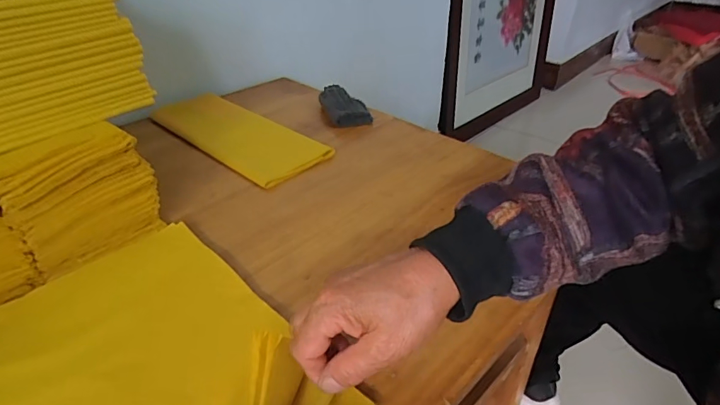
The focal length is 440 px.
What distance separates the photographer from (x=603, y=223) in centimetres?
29.4

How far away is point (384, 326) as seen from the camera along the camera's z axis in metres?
0.266

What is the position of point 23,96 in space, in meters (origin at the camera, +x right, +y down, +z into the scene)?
(-0.303, -0.095, 0.399)

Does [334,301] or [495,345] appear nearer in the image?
[334,301]

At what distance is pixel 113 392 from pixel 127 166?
8.46 inches

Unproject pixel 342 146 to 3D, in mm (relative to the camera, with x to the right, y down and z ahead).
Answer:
(-25, -80, 638)

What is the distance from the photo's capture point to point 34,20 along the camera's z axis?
0.387m

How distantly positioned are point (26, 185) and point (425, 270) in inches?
13.60

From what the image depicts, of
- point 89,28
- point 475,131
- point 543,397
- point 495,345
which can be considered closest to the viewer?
point 495,345

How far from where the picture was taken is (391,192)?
540 mm

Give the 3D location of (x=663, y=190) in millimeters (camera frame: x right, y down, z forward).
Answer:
(199, -8, 290)

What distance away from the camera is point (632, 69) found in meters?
2.204

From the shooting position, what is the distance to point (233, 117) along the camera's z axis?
69.3 centimetres

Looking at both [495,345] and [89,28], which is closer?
[495,345]

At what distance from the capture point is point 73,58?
1.361 feet

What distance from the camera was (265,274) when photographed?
1.417ft

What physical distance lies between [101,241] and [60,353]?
0.131 m

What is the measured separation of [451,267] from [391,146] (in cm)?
39.2

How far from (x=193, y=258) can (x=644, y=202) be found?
1.251 feet

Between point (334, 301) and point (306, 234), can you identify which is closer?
point (334, 301)

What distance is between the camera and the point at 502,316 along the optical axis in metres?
0.374

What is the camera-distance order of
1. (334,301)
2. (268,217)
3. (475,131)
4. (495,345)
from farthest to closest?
(475,131) > (268,217) > (495,345) > (334,301)

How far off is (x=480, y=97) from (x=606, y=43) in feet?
3.842
